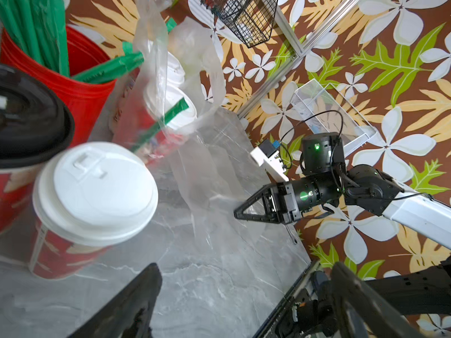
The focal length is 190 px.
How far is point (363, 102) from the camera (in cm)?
69.0
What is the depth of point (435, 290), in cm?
32.9
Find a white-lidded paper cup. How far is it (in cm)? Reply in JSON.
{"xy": [95, 195], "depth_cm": 14.8}
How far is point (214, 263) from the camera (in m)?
0.412
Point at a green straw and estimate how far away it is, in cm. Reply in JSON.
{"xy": [181, 106], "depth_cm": 24.8}
